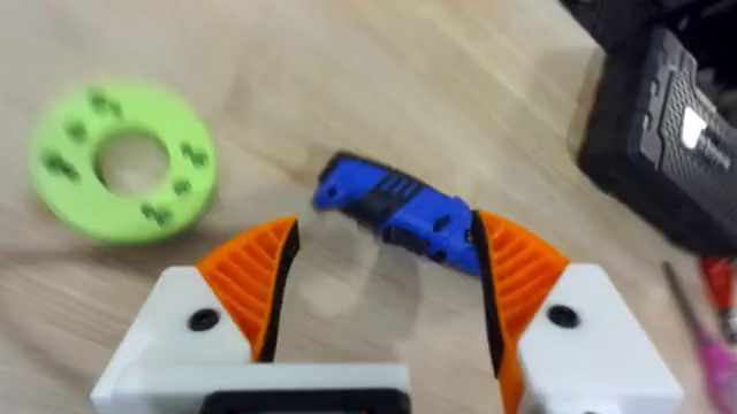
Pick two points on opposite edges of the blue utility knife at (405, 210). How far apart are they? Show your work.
Actual size: about 4.8 cm
Endpoints: (392, 242), (418, 180)
Size in pixels = sqrt((418 - 392)^2 + (242 - 180)^2) = 67 px
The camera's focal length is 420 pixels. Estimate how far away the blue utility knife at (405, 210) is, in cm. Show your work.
Distance = focal length * actual size / size in pixels = 420 * 4.8 / 67 = 30.1 cm
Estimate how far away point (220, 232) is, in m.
0.269
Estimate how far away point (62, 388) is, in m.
0.227
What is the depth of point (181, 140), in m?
0.243
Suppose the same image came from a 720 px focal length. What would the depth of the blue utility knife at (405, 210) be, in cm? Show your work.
Distance = focal length * actual size / size in pixels = 720 * 4.8 / 67 = 51.6 cm
